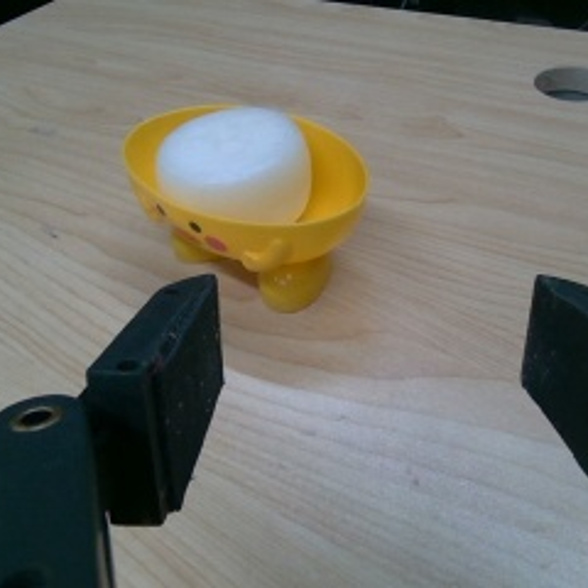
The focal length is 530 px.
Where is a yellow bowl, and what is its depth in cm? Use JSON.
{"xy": [282, 251], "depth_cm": 20.4}
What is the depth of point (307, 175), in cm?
22.8
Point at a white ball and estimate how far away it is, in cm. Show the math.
Position in the image: (233, 167)
Opposite edges: (158, 165), (309, 165)
Size in the image = 309 − 158 = 151 px
Physical size ≈ 6.3 cm
Distance = focal length × physical size ÷ size in the image = 530 × 6.3 ÷ 151 = 22.1 cm
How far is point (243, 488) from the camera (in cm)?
18.7
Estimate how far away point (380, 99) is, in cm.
36.4
